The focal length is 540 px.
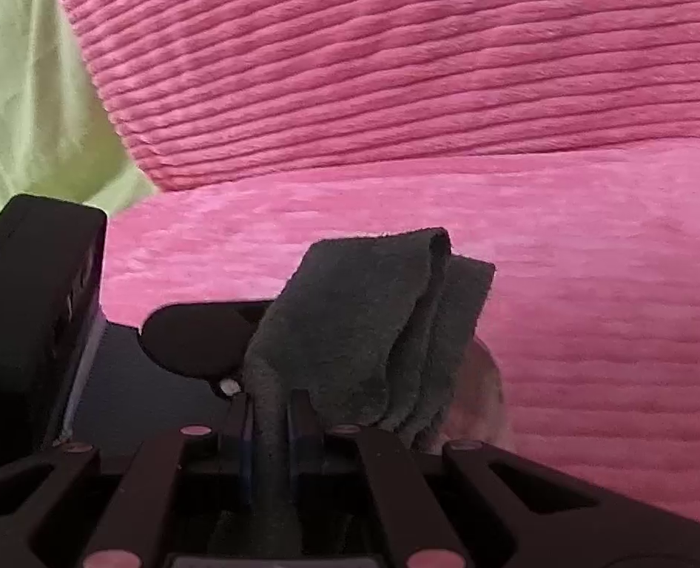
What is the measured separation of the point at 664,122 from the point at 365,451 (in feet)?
1.61

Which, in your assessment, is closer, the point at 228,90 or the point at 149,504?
the point at 149,504

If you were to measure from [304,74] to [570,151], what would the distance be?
0.27m

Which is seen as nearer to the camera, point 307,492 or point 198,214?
point 307,492

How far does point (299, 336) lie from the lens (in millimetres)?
148

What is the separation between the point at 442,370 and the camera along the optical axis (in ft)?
0.50

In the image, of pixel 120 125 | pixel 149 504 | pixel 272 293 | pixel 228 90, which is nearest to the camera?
pixel 149 504

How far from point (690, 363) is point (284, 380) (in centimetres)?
22.7

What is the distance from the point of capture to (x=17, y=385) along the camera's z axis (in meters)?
0.11

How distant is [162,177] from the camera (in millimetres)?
661

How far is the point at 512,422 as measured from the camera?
251mm

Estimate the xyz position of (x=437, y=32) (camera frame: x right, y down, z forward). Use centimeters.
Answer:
(8.4, -22.2, 45.4)

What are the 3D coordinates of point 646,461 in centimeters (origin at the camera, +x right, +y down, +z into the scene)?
(13.3, 7.7, 20.9)

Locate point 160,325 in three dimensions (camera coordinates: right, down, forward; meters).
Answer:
(-0.078, 0.017, 0.219)

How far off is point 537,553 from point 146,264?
0.48 metres

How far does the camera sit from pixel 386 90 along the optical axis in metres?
0.50

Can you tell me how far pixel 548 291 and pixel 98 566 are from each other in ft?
1.05

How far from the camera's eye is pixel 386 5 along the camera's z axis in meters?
0.45

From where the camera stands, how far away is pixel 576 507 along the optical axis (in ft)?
0.23

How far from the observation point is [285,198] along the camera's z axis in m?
0.54

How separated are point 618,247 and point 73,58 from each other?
2.152 feet

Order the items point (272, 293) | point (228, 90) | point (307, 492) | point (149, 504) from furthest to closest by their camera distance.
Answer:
point (228, 90) > point (272, 293) > point (307, 492) > point (149, 504)
